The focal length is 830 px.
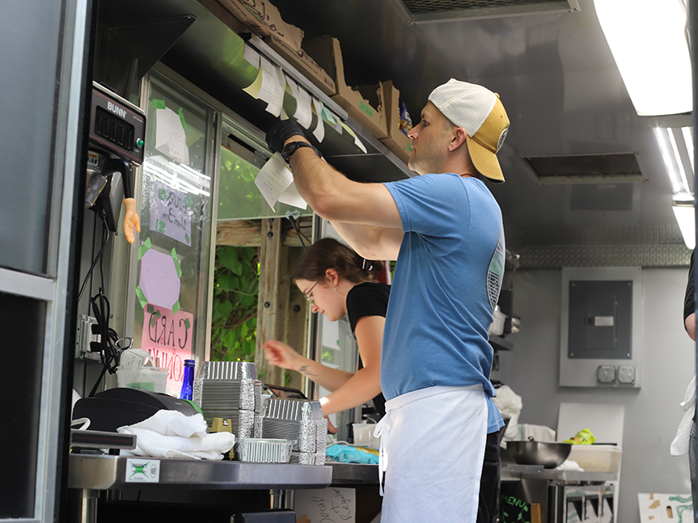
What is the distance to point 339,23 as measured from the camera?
3.73 m

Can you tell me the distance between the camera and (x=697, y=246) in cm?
120

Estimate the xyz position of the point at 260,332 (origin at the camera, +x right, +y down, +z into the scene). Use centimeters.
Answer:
(-47, 37, 435)

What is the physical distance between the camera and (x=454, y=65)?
4101 mm

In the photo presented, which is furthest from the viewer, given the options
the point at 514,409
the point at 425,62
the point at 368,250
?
the point at 514,409

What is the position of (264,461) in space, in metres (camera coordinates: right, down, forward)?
(-0.20, 0.47, 1.95)

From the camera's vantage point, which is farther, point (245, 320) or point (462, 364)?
point (245, 320)

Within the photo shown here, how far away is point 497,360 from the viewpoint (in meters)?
7.55

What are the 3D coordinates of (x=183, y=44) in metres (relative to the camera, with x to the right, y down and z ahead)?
(-0.56, -0.74, 2.81)

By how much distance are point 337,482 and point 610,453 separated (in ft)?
14.4

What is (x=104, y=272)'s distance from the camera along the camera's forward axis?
262cm

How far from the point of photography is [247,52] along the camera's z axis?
277 cm

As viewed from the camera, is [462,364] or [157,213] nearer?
[462,364]

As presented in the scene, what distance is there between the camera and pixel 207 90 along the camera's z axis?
10.6ft

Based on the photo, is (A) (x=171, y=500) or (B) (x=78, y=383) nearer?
(B) (x=78, y=383)

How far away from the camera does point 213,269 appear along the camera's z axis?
10.6 feet

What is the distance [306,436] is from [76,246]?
917mm

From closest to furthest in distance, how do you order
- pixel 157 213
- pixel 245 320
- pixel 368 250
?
pixel 368 250 < pixel 157 213 < pixel 245 320

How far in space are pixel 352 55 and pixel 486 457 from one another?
2564 mm

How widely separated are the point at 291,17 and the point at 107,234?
1.62 metres

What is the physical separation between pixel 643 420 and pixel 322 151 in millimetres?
4782

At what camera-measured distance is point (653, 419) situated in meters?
7.27

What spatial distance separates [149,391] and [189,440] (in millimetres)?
285
